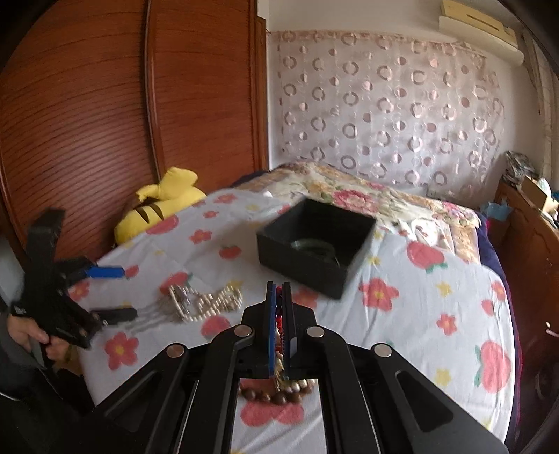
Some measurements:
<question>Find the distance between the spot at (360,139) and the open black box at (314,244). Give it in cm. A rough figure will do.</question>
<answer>187cm</answer>
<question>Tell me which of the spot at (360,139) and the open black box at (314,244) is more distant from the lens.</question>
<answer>the spot at (360,139)</answer>
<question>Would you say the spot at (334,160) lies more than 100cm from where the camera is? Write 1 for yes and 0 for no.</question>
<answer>1</answer>
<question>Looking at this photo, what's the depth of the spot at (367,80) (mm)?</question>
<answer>1433mm</answer>
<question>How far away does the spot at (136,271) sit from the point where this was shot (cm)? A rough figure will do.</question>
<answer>29cm</answer>
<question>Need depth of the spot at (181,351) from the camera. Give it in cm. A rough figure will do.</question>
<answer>6cm</answer>
